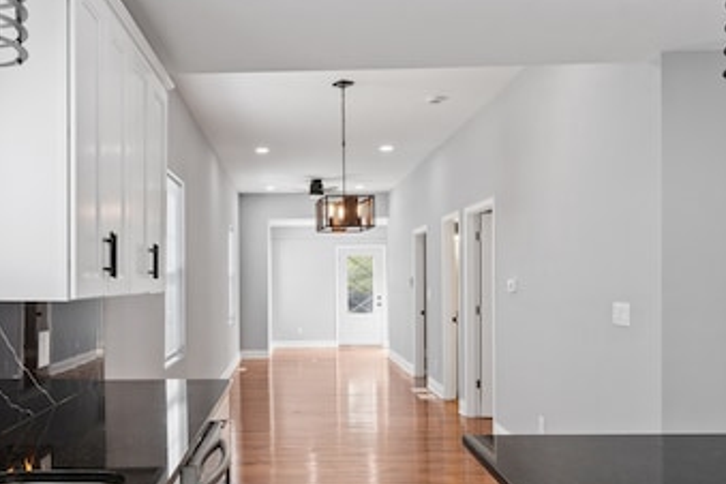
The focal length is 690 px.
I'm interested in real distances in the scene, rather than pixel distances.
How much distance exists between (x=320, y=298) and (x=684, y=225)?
9.93m

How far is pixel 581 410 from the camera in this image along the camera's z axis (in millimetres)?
4432

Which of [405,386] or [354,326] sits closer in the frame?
[405,386]

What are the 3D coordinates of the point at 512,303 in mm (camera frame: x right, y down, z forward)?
(1188, 506, 5834)

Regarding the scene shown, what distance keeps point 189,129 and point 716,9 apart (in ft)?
13.3

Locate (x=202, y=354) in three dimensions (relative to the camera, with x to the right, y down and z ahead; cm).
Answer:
(-159, 111, 664)

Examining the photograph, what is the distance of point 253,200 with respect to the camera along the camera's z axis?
11681 millimetres

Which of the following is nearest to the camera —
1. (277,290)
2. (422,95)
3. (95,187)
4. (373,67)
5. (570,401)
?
(95,187)

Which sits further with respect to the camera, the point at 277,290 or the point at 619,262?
the point at 277,290

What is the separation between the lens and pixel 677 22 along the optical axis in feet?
10.9

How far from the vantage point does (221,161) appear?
8334mm

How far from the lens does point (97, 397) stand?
2694 millimetres

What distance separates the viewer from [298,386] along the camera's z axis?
8.58 meters

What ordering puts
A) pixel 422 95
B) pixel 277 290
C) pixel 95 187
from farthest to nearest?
pixel 277 290, pixel 422 95, pixel 95 187

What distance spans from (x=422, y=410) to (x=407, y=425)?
2.50 ft

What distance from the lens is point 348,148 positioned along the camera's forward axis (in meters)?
8.01

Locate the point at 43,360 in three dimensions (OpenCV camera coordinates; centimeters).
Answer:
(-120, 45, 244)

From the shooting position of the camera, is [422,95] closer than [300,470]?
No

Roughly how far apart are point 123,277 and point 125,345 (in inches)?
46.7

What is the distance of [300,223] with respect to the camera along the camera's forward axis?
39.0ft

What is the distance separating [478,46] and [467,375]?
4223 millimetres

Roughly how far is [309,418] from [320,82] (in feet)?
10.6

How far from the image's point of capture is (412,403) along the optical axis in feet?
24.9
